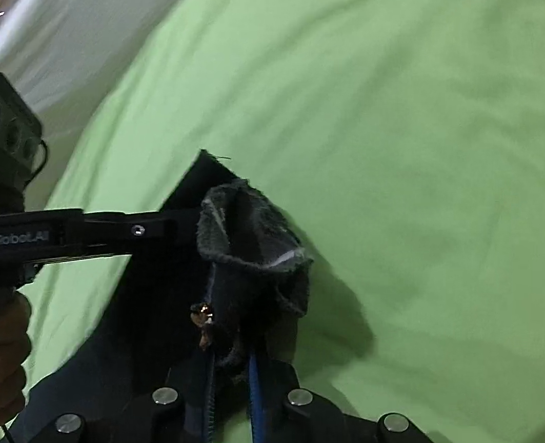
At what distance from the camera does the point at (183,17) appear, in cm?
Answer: ~43.8 centimeters
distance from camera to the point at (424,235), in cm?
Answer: ~13.5 centimeters
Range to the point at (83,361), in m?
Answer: ~0.204 meters
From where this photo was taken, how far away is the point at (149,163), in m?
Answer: ~0.306 meters
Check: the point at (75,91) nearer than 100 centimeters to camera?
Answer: yes
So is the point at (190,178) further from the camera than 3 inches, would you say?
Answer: yes
